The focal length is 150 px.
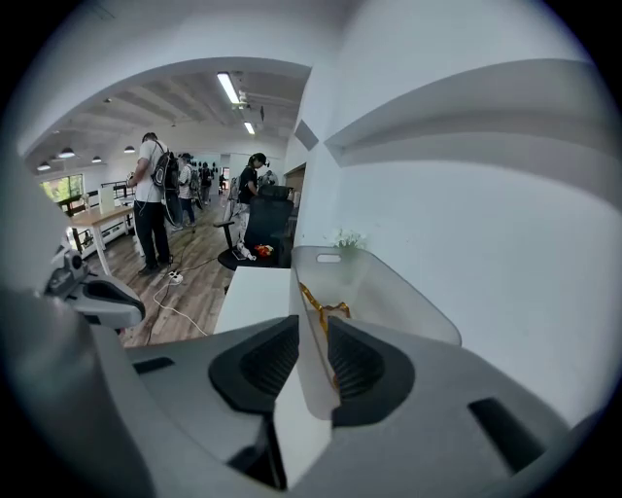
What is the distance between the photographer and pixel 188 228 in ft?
8.79

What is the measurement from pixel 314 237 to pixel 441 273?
0.94 meters

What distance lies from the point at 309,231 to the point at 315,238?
0.08 m

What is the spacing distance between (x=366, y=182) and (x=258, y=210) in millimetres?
1222

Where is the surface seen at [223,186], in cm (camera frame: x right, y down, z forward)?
(-295.7, -198.1, 428.1)

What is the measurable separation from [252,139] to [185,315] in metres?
4.96

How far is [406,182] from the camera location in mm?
450

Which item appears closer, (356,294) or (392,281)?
(392,281)

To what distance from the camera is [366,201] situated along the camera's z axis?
69.5 cm

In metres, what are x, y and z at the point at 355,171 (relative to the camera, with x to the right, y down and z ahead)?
(0.262, -0.439, 0.799)

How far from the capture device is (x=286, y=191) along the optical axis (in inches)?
59.61

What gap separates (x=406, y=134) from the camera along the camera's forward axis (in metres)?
0.42

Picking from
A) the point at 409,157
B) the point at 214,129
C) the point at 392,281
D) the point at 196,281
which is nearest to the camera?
the point at 392,281

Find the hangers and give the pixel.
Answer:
(321, 310)

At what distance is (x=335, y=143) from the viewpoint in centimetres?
89.1

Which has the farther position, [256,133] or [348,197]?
[256,133]

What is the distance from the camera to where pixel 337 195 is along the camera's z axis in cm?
103.8

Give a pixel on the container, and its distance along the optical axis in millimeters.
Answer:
(389, 291), 351 millimeters

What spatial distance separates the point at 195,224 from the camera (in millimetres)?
2961
